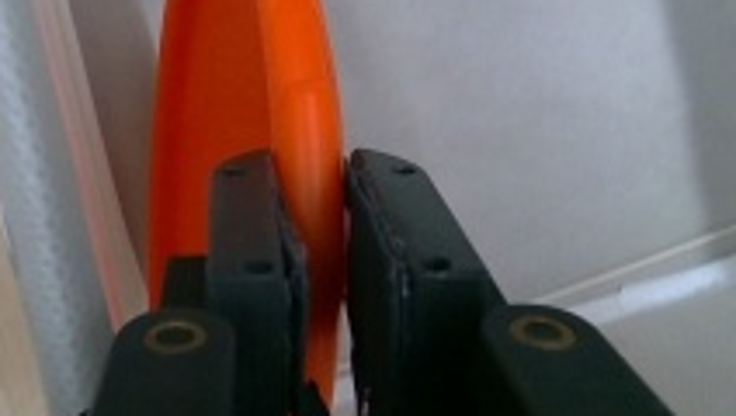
The distance from the camera to the spot at (366, 182) is 10.0 cm.
In the real scene, the spot at (258, 223) and the spot at (668, 71) are separated by 25.1 cm, point to point.
Of the spot at (116, 133) and the spot at (696, 140), the shallower in depth is the spot at (116, 133).
